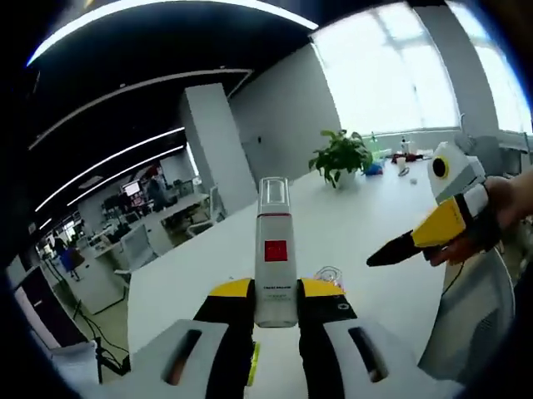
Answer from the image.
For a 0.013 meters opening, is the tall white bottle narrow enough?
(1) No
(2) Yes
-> 1
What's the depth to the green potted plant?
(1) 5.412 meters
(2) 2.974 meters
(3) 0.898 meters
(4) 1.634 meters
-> 3
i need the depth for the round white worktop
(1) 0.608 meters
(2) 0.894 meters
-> 1
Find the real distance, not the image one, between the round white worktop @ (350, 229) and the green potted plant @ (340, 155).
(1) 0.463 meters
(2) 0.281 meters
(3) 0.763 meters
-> 1
